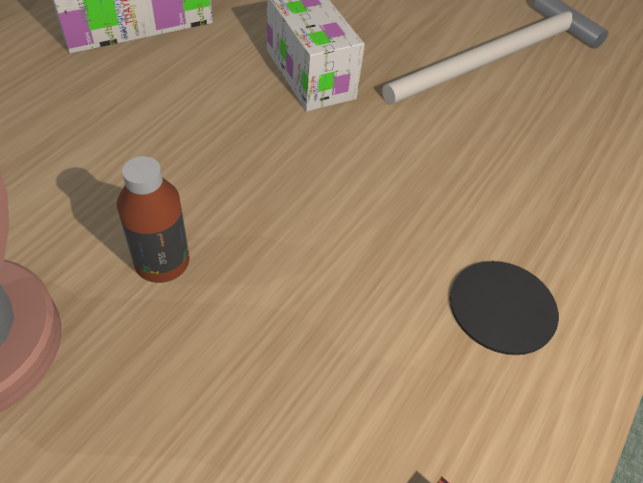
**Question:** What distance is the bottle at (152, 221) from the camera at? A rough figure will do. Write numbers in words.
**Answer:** Fifty centimetres.

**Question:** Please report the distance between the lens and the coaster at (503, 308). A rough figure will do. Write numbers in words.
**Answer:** Fifty-eight centimetres.

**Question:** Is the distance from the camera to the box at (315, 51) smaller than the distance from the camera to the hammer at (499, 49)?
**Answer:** Yep.

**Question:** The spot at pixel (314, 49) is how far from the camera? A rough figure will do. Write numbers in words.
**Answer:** Sixty-eight centimetres.

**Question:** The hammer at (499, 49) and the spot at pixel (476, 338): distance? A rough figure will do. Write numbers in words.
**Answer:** Forty-two centimetres.

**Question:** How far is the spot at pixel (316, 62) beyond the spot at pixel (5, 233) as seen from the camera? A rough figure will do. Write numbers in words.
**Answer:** Twenty-four centimetres.

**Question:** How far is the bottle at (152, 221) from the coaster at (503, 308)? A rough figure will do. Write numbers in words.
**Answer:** Thirty-three centimetres.

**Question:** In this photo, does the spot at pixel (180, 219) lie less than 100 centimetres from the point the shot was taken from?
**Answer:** Yep.

